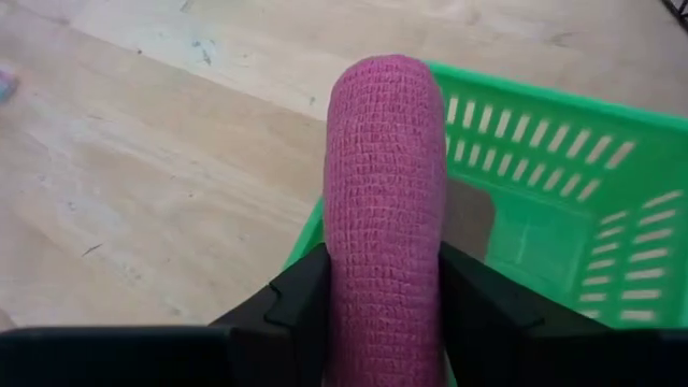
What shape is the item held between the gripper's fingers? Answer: It is long and roughly cylindrical with a rounded end.
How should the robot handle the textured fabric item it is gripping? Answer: Keep a steady, gentle grip so the fabric doesn't slip or come undone.
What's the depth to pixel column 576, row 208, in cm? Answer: 15.8
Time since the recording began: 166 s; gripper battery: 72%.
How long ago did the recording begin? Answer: 166 seconds ago
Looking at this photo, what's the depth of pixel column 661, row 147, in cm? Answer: 11.6
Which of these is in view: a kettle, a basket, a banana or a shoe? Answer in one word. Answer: Basket
